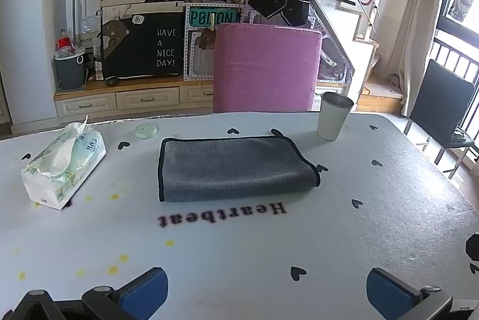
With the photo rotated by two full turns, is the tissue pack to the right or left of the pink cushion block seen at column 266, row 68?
left

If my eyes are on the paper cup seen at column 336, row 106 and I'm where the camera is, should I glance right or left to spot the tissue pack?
left

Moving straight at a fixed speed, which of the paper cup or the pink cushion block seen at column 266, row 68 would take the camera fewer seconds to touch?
the paper cup

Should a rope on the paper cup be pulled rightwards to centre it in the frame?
no

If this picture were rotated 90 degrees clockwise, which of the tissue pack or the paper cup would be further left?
the tissue pack

